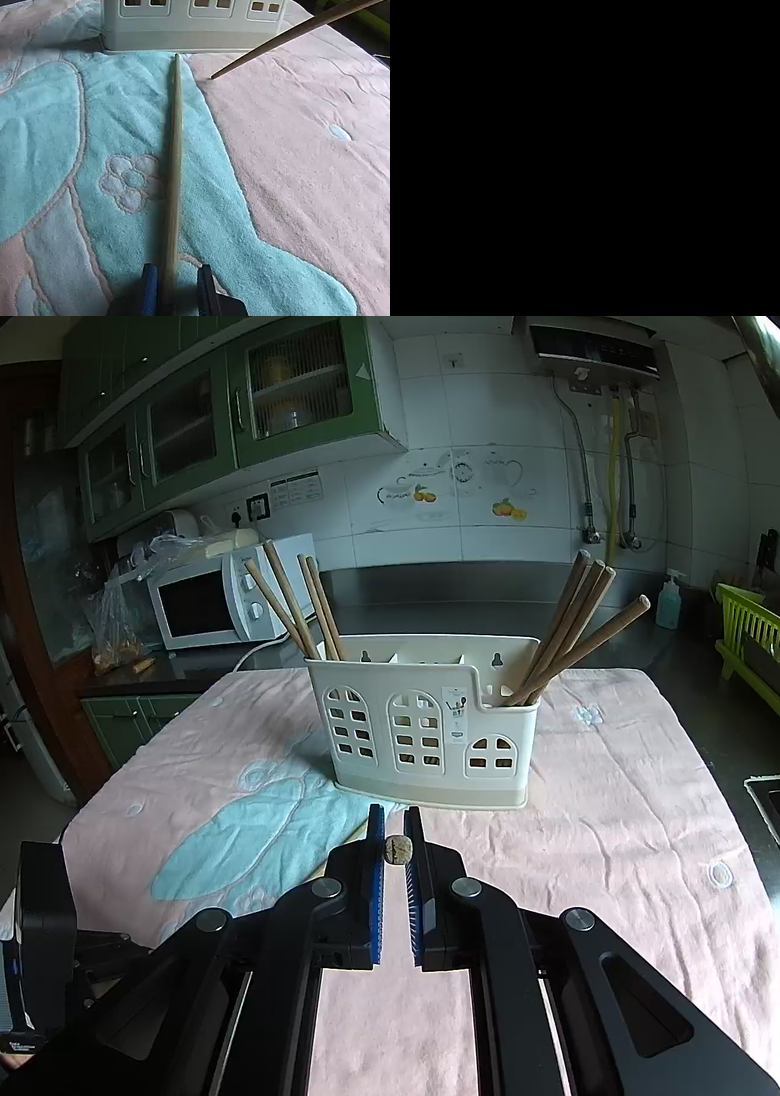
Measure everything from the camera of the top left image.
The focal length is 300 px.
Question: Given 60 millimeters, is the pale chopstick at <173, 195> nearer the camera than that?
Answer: No.

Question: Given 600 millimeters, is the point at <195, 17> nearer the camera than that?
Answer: Yes.

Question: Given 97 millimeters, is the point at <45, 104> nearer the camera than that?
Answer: No.

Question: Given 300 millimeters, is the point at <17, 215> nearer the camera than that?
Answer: Yes.

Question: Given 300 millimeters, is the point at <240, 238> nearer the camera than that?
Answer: Yes.

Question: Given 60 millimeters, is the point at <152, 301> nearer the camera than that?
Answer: No.

